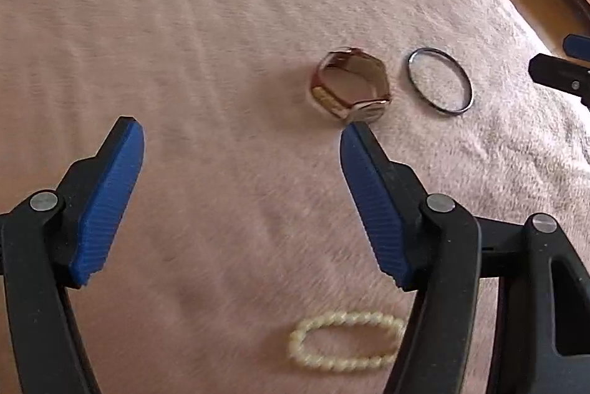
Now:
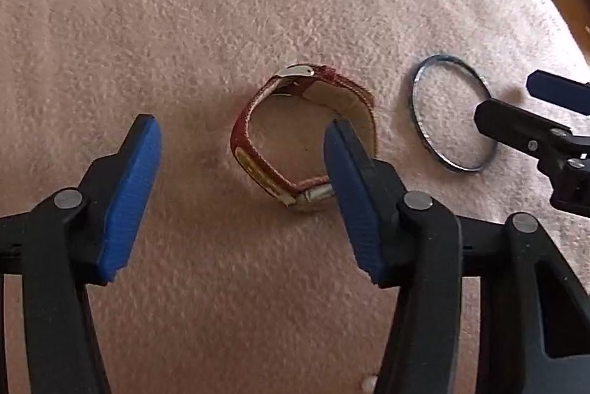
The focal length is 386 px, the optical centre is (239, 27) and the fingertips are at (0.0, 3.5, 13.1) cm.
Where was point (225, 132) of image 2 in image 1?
[305, 85]
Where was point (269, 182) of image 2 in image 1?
[334, 102]
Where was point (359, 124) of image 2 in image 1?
[379, 81]
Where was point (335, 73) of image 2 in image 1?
[362, 52]
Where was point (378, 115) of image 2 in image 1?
[389, 78]
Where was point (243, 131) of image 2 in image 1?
[318, 78]
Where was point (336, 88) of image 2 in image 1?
[364, 59]
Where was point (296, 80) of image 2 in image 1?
[341, 55]
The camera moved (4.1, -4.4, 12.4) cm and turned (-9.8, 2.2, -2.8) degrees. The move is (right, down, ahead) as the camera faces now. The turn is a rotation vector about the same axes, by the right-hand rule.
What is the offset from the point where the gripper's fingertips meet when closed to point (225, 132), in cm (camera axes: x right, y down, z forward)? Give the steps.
Match in image 1: (305, 85)
Lens distortion: small
With the camera's turn undone = (305, 85) rotated by (9.8, -2.2, 2.8) degrees = (288, 21)
Disparity in y = 21 - 132 = -111 px
Pixels from centre = 21 - 27 = -6 px
Depth = (focal length * move down - pixels from centre * move ahead) / disparity = (386 * (-4.4) - (-6) * 12.4) / (-111) = (-1698.4 - (-74.4)) / (-111) = -1624 / (-111) = 14.6 cm
Right of the camera = (x - centre x) * depth / focal length = (225 - 239) * 14.6 / 386 = -0.5 cm
Down from the camera = (y - centre y) * depth / focal length = (132 - 27) * 14.6 / 386 = 4.0 cm
From the fingertips = (right, down, depth) - fingertips = (-0.5, 4.0, 14.6) - (0.0, 3.5, 13.1) = (-0.5, 0.5, 1.5) cm
Between the fingers? maybe
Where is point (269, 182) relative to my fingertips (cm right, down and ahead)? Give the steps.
Match in image 1: (334, 102)
Lens distortion: small
With the camera's turn undone = (334, 102) rotated by (9.8, -2.2, 2.8) degrees = (315, 39)
Disparity in y = 39 - 182 = -143 px
Pixels from centre = 39 - 27 = 12 px
Depth = (focal length * move down - pixels from centre * move ahead) / disparity = (386 * (-4.4) - 12 * 12.4) / (-143) = (-1698.4 - 148.8) / (-143) = -1847.2 / (-143) = 12.9 cm
Right of the camera: about 1.1 cm
Down from the camera: about 5.5 cm
From the fingertips = (right, down, depth) - fingertips = (1.1, 5.5, 12.9) - (0.0, 3.5, 13.1) = (1.1, 2.0, -0.2) cm
Between the fingers? no
